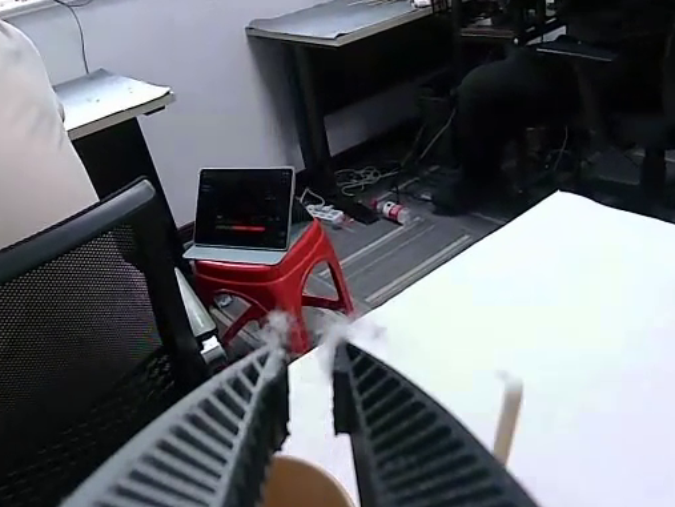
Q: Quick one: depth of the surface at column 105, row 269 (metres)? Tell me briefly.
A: It's roughly 0.59 meters from the lens.
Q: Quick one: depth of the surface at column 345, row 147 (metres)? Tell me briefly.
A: It's roughly 2.60 meters from the lens.
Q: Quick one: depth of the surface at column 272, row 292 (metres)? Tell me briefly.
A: It's roughly 1.27 meters from the lens.
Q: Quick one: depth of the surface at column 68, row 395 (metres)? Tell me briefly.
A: It's roughly 0.65 meters from the lens.
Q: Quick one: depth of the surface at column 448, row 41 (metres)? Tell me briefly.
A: It's roughly 2.45 meters from the lens.
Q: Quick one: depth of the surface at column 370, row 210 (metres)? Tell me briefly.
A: It's roughly 2.38 meters from the lens.
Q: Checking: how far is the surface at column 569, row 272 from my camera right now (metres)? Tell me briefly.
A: I'd estimate 0.62 meters.
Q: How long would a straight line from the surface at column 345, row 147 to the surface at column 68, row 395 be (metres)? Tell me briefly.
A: Approximately 2.07 meters.
